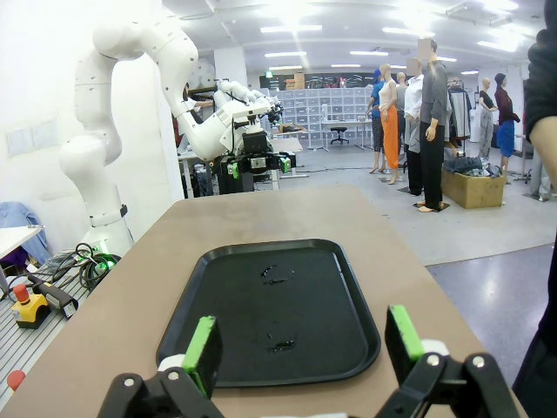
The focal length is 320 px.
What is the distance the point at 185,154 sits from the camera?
3037 mm

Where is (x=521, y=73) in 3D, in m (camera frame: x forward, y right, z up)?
(4.859, 5.510, 3.211)

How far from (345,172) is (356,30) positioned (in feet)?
8.775

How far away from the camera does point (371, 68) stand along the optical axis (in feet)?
18.238

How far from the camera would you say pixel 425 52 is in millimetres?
2583

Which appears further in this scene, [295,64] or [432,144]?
[295,64]

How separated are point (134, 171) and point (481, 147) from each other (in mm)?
5491

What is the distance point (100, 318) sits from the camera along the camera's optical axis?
0.419 meters

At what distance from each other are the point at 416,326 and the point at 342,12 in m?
5.198

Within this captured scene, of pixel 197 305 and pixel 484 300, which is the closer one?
pixel 197 305

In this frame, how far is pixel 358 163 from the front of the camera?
5.402 m

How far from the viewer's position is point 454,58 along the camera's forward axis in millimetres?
5463

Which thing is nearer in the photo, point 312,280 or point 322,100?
point 312,280

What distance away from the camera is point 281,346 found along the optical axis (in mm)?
341

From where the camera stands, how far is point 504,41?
13.738ft

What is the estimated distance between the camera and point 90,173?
0.755 m

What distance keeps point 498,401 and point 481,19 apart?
5981 mm

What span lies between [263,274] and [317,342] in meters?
0.179

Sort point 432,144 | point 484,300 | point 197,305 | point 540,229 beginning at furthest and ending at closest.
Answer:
1. point 432,144
2. point 540,229
3. point 484,300
4. point 197,305

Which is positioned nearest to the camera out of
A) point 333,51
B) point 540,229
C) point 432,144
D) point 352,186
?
point 352,186

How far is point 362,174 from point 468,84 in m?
3.826

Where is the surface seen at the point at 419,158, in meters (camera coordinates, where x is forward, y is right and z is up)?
(3.546, 1.808, 0.747)

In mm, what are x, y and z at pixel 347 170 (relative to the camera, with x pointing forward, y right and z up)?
(5101, 1252, 809)
